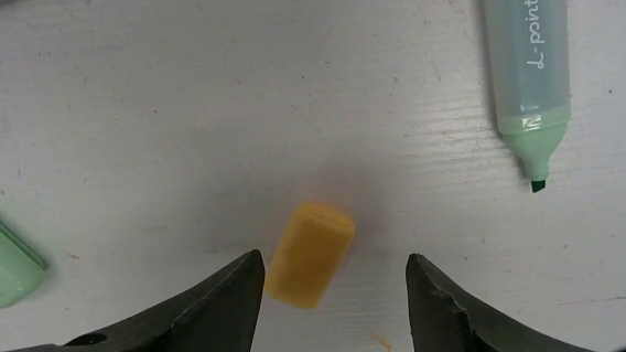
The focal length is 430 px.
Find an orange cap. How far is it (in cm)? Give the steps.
Position in the image: (309, 254)
Edges: (285, 302), (333, 206)
Size in the image = √((333 − 285)² + (302 − 206)²) = 107 px
Physical size ≈ 4.1 cm
Distance from the camera = focal length × physical size ÷ size in the image = 430 × 4.1 ÷ 107 = 16.5 cm
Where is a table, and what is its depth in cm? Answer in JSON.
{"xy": [166, 110], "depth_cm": 15.0}
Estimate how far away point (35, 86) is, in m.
0.145
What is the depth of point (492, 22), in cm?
13.3
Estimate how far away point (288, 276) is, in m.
0.162
